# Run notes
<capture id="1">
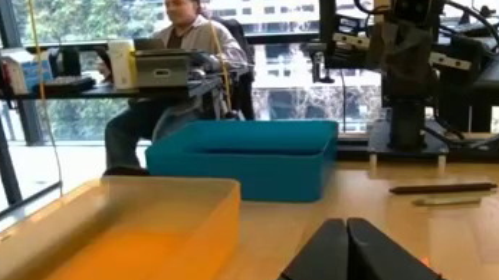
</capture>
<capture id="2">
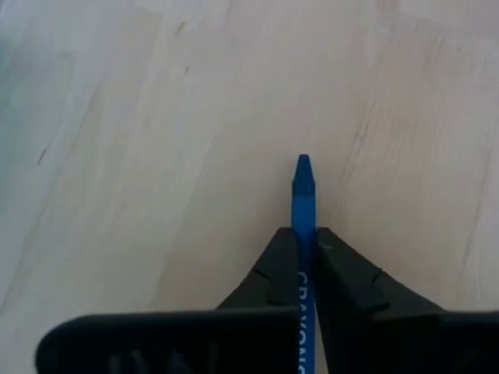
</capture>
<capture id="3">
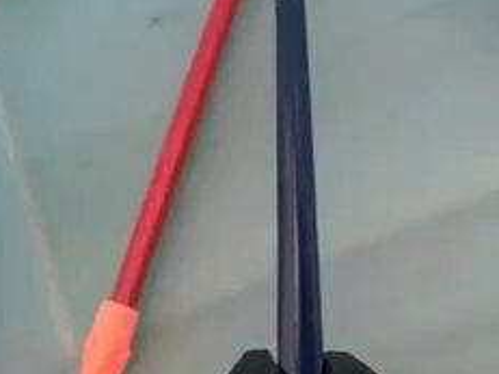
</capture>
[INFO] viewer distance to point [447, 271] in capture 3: 17.6 centimetres
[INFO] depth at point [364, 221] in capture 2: 10.9 centimetres
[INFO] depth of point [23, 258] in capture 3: 19.8 centimetres
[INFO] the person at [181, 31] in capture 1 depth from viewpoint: 271.9 centimetres
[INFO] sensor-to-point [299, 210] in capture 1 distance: 59.1 centimetres
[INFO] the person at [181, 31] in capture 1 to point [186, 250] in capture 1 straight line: 244.4 centimetres
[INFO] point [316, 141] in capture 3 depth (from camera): 19.8 centimetres
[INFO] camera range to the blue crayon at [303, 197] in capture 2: 10.8 centimetres
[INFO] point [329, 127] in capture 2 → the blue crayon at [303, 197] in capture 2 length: 2.7 centimetres
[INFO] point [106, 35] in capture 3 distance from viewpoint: 22.7 centimetres
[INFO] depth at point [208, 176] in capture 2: 11.6 centimetres
